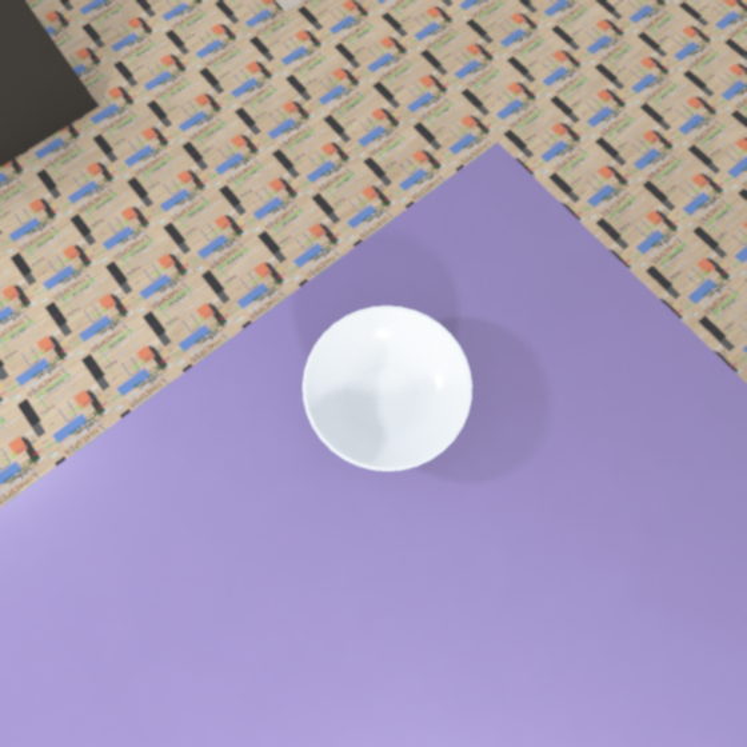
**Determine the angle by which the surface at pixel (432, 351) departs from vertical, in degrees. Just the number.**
45

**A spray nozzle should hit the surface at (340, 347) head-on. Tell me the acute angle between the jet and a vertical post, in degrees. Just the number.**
48

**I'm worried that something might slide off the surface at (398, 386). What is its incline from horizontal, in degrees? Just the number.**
0

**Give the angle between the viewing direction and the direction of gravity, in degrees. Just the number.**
14

